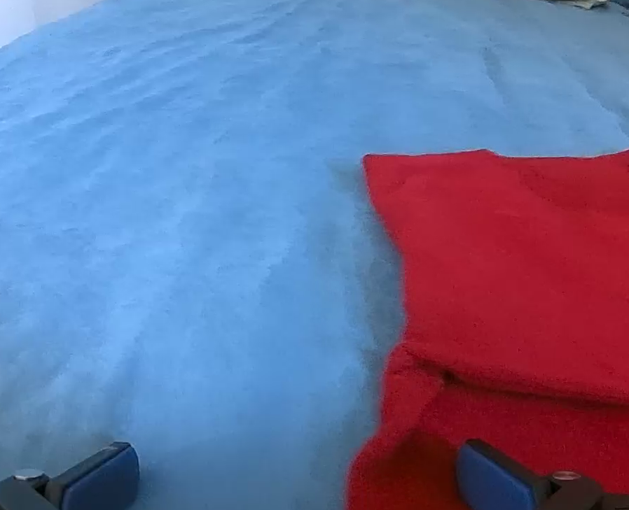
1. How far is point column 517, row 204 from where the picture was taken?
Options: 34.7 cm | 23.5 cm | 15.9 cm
23.5 cm
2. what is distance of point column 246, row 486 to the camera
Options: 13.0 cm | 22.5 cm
13.0 cm
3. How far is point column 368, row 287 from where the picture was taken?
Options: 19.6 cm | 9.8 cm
19.6 cm
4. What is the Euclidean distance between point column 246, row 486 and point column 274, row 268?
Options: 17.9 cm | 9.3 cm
9.3 cm
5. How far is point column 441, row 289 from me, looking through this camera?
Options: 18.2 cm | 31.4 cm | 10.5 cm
18.2 cm
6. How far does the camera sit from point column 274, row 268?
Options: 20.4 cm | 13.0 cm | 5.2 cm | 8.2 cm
20.4 cm
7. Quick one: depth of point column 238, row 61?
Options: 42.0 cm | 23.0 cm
42.0 cm
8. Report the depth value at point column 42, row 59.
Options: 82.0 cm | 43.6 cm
43.6 cm
